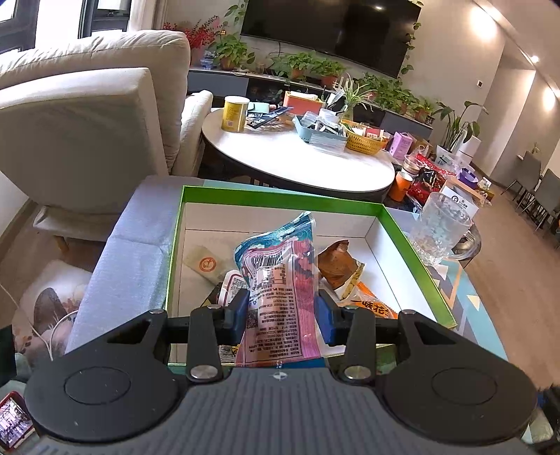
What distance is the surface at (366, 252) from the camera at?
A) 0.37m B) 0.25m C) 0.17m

A) 0.37m

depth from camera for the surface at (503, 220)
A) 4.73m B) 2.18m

B) 2.18m

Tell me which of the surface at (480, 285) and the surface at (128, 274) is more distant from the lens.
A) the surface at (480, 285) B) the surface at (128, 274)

A) the surface at (480, 285)

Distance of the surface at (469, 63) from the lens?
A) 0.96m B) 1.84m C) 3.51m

B) 1.84m

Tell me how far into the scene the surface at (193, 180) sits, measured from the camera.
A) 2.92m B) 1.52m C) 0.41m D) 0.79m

C) 0.41m

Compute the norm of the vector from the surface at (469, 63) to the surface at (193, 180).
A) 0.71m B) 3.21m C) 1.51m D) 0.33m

B) 3.21m

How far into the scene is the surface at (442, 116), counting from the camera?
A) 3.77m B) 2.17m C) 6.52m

B) 2.17m

